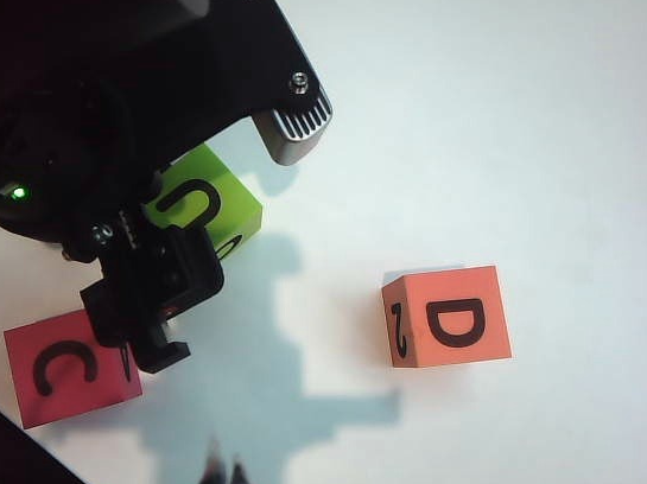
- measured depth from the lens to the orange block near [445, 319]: 28.9 centimeters
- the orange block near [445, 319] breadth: 6.5 centimeters
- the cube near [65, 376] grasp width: 5.3 centimeters
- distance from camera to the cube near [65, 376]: 27.4 centimeters
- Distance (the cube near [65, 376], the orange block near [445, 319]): 19.9 centimeters
